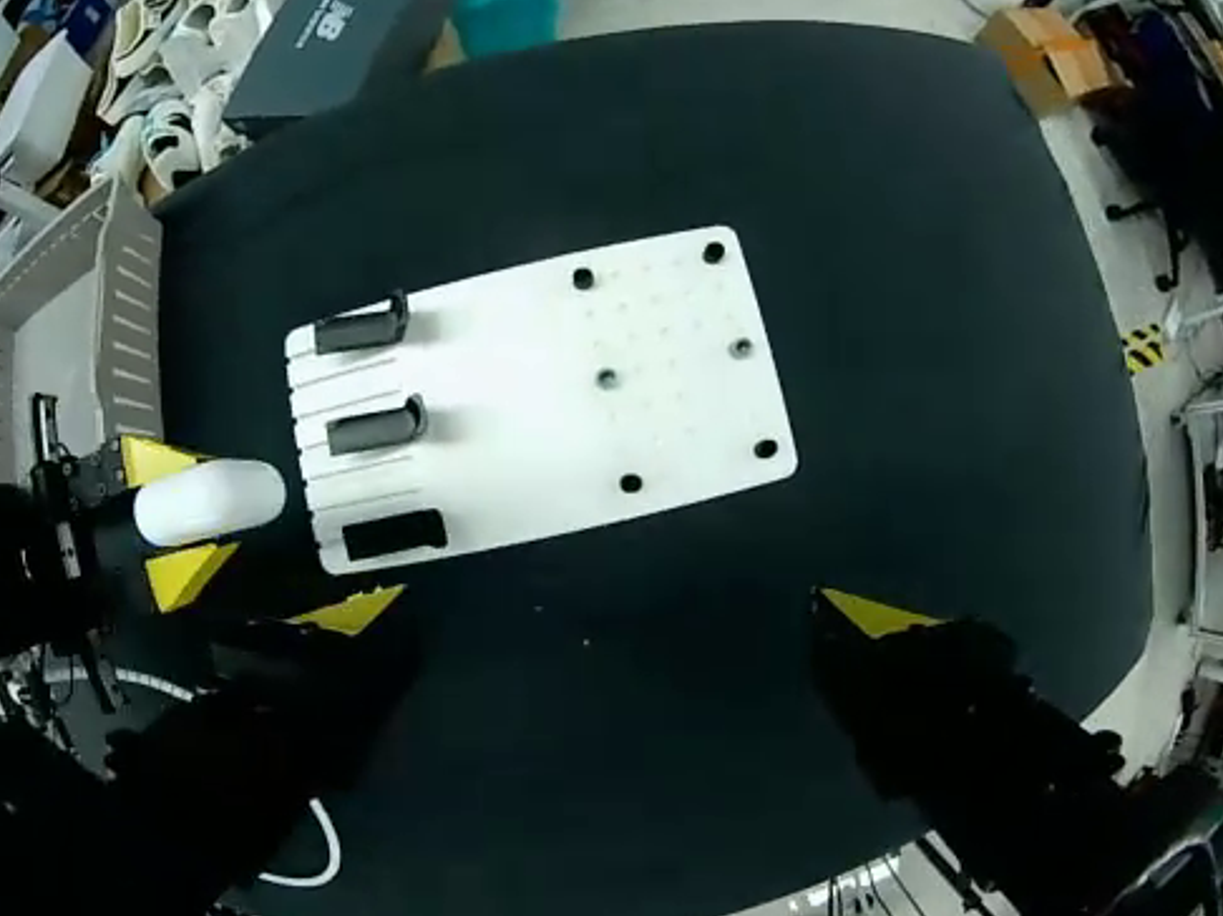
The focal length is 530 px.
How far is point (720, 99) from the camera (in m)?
0.34
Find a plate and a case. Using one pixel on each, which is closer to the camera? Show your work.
Plate: pixel (557, 386), depth: about 30.2 cm
Case: pixel (210, 502), depth: about 12.1 cm
Compare the depths: 12.1 < 30.2
Closer to the camera: case
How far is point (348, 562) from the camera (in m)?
0.29
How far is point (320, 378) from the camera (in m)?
0.30
